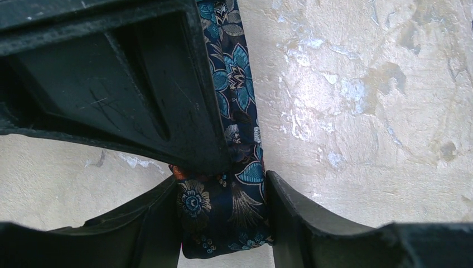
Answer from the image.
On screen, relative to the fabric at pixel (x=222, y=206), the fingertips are higher.
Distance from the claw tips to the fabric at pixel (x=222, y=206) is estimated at 1.3 in.
